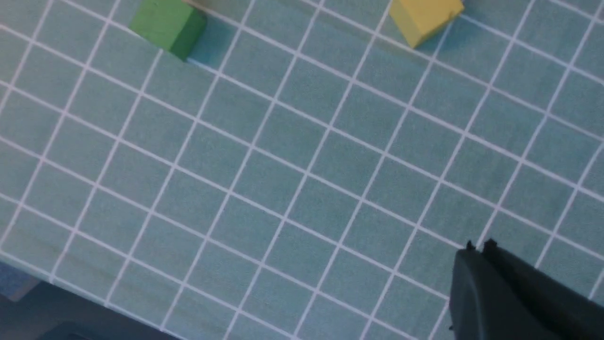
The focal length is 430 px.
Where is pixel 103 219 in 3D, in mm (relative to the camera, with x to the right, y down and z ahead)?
(-163, 33, 337)

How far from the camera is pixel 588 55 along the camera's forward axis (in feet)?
1.07

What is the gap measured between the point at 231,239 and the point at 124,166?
10.2cm

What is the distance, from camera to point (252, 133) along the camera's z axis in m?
0.33

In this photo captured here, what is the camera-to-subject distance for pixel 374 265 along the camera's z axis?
33.2 cm

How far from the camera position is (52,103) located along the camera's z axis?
1.109 ft

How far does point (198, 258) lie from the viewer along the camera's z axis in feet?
1.10

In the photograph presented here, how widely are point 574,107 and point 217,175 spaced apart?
0.28 meters

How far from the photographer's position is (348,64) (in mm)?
331

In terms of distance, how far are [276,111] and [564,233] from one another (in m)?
0.24

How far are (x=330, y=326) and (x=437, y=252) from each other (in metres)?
0.10

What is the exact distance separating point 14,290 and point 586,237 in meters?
0.46

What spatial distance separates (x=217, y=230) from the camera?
33.5 centimetres

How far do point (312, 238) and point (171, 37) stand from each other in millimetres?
179

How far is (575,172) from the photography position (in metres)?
0.33

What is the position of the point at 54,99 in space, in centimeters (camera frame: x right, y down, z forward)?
(-20.2, -6.1, 33.8)

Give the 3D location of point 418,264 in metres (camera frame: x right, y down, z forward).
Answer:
(0.083, 0.067, 0.331)

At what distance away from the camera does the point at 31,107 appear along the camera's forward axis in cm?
33.8
